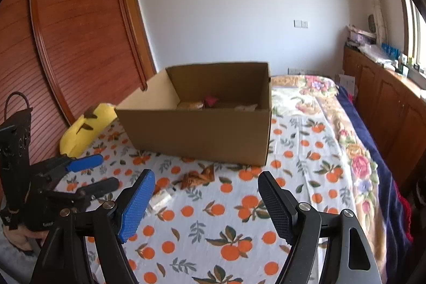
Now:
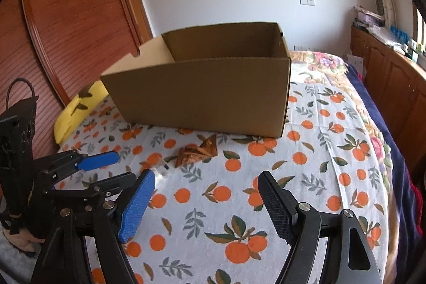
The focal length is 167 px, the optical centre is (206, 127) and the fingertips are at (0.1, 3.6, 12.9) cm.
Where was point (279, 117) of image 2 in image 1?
[262, 151]
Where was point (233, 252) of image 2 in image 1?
[226, 252]
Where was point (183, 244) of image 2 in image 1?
[189, 247]
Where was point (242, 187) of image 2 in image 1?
[233, 204]
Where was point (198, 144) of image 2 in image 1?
[199, 172]
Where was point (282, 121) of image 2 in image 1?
[265, 154]
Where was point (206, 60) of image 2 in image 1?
[206, 110]
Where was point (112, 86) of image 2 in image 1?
[125, 120]
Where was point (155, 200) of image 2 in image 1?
[165, 215]
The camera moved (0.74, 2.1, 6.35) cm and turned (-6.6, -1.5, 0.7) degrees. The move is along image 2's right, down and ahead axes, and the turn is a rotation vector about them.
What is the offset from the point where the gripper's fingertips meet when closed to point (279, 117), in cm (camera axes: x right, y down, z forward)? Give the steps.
Match in image 1: (262, 151)
Lens distortion: too large to triangulate
Estimated depth ≈ 19.9 cm
Right of the camera ≈ 9.3 cm
Down from the camera ≈ -1.3 cm
Offset = (right, down, depth) − fingertips = (9.3, -1.3, 19.9) − (0.1, 3.6, 12.9) = (9.2, -4.9, 7.0) cm
Between the fingers? no
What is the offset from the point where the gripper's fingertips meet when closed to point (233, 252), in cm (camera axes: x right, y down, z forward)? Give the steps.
Match in image 1: (226, 252)
Lens distortion: too large to triangulate
Estimated depth ≈ 13.3 cm
Right of the camera ≈ 2.7 cm
Down from the camera ≈ 12.7 cm
Offset = (right, down, depth) − fingertips = (2.7, 12.7, 13.3) − (0.1, 3.6, 12.9) = (2.6, 9.1, 0.4) cm
Between the fingers? no
